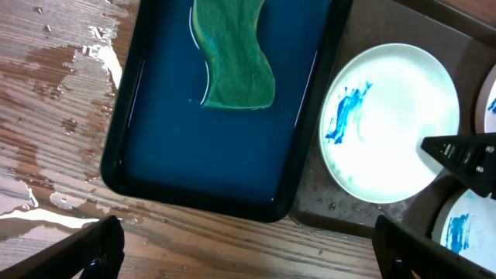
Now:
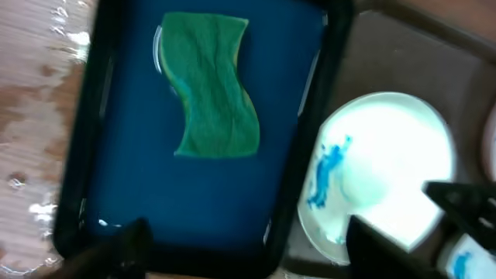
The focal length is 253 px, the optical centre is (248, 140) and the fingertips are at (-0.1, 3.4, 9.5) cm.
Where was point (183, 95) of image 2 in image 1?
[211, 54]
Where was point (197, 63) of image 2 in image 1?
[224, 26]
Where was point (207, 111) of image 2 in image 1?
[232, 67]
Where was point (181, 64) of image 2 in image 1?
[211, 26]
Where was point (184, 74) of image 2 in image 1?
[214, 34]
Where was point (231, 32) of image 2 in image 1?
[253, 2]
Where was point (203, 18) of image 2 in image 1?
out of view
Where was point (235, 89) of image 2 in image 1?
[256, 49]
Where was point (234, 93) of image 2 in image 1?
[254, 52]
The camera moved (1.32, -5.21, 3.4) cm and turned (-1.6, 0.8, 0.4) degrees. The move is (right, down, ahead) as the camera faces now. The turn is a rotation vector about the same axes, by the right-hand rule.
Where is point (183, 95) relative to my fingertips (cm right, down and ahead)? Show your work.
In image 1: (211, 54)
Lens distortion: small
With the camera's turn undone = (211, 54) rotated by (1.6, -0.8, -0.4) degrees = (206, 46)
Shift in y = 46 - 95 = -49 px
Pixels from centre = 46 - 140 = -94 px
Depth = (focal length * move down - pixels from centre * move ahead) / shift = (253 * (-5.21) - (-94) * 3.4) / (-49) = (-1318.13 - (-319.6)) / (-49) = -998.53 / (-49) = 20.4 cm
Right of the camera = (x - centre x) * depth / focal length = (183 - 248) * 20.4 / 253 = -5.2 cm
Down from the camera = (y - centre y) * depth / focal length = (95 - 140) * 20.4 / 253 = -3.6 cm
From the fingertips = (right, down, depth) - fingertips = (-5.2, -3.6, 20.4) - (-0.1, 3.4, 9.5) = (-5.1, -7.0, 10.9) cm
Between the fingers? no
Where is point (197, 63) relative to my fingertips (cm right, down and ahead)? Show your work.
In image 1: (224, 26)
Lens distortion: small
With the camera's turn undone = (224, 26) rotated by (1.6, -0.8, -0.4) degrees = (219, 17)
Shift in y = 17 - 63 = -46 px
Pixels from centre = 17 - 140 = -123 px
Depth = (focal length * move down - pixels from centre * move ahead) / shift = (253 * (-5.21) - (-123) * 3.4) / (-46) = (-1318.13 - (-418.2)) / (-46) = -899.93 / (-46) = 19.6 cm
Right of the camera = (x - centre x) * depth / focal length = (197 - 248) * 19.6 / 253 = -4.0 cm
Down from the camera = (y - centre y) * depth / focal length = (63 - 140) * 19.6 / 253 = -6.0 cm
From the fingertips = (right, down, depth) - fingertips = (-4.0, -6.0, 19.6) - (-0.1, 3.4, 9.5) = (-3.9, -9.4, 10.1) cm
Between the fingers? no
